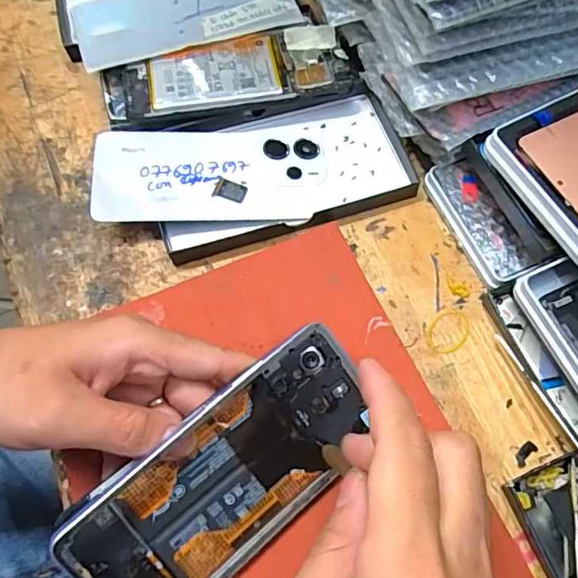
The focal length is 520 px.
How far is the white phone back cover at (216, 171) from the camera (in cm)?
35.8
